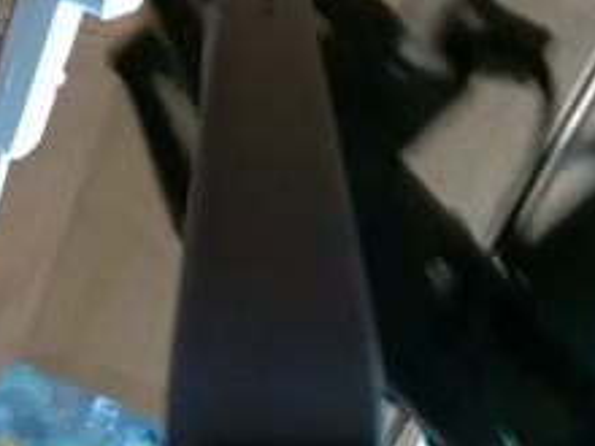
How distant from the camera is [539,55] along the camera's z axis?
325mm

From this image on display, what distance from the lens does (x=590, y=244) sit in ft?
0.87

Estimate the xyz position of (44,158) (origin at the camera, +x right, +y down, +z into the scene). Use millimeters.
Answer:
(-206, -52, 718)

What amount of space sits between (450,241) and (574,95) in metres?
0.70

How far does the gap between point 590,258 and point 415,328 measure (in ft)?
0.19

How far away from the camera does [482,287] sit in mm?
283

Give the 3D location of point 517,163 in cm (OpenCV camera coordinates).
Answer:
(23.2, -6.1, 94.4)

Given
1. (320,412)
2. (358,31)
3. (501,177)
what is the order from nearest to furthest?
1. (320,412)
2. (358,31)
3. (501,177)

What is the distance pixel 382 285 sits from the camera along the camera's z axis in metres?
0.28

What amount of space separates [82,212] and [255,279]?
930 mm

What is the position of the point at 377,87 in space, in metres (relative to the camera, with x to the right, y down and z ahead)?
(0.024, -0.041, 0.275)

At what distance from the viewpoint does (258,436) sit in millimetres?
50

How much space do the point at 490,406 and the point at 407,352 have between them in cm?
3.2

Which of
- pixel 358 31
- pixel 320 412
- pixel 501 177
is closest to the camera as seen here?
pixel 320 412

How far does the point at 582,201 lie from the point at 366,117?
7.1cm

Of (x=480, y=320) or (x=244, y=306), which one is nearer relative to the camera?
(x=244, y=306)

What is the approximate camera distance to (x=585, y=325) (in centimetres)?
26.8

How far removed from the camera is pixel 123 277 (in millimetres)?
988

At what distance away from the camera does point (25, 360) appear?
3.323 ft

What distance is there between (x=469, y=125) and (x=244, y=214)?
887 mm

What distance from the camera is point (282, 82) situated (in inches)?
3.74

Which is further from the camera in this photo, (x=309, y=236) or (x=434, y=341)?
(x=434, y=341)

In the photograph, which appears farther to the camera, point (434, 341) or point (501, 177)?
point (501, 177)
